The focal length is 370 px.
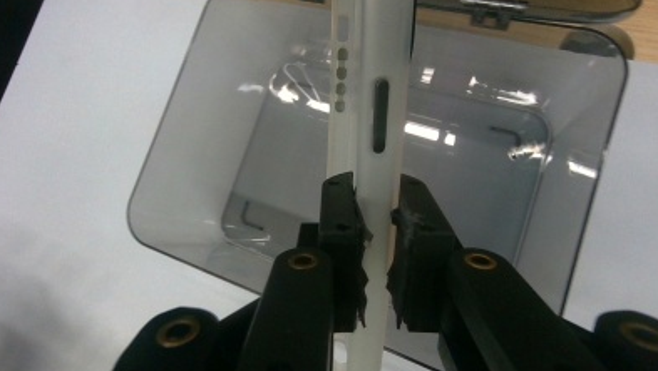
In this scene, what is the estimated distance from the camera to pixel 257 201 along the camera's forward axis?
11.90 inches

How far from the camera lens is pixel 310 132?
0.300 meters

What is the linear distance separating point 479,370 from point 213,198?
25.7cm

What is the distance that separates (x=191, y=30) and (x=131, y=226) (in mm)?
223

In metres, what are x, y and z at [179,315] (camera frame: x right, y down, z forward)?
(-0.025, 0.022, 0.061)

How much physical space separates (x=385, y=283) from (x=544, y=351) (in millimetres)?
44

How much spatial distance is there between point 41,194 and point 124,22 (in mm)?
195

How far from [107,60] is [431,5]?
13.21 inches

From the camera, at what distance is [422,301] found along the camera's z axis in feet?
0.257

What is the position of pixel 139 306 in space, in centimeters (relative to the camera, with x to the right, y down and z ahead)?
(-16.4, 10.5, 31.6)

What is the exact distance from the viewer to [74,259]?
0.343m

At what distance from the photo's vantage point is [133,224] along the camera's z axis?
0.213 metres

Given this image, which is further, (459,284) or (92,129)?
(92,129)

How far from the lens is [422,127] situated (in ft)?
0.904

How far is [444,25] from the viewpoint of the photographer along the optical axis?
283 mm

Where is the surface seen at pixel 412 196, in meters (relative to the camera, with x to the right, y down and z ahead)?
(0.021, 0.003, 0.092)

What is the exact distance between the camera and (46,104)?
1.269ft

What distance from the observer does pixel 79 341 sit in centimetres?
32.6

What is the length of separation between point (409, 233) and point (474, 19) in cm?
15.4

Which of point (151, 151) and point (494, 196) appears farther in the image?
point (494, 196)

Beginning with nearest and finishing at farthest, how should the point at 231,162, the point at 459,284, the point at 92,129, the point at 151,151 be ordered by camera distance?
the point at 459,284 → the point at 151,151 → the point at 231,162 → the point at 92,129

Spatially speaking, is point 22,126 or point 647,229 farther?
point 22,126

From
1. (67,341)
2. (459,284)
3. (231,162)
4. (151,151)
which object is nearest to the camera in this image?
(459,284)
